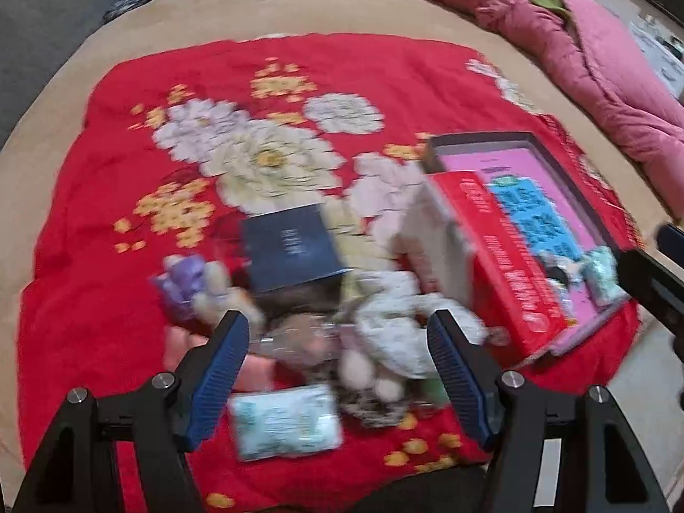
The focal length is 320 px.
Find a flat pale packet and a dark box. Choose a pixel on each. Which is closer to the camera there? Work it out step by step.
Flat pale packet: pixel (286, 423), depth: about 19.2 cm
Dark box: pixel (292, 248), depth: about 25.4 cm
Depths: 19.2 < 25.4
Closer to the camera: flat pale packet
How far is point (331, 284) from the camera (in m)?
0.254
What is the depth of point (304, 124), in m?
0.434
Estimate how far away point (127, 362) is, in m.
0.224
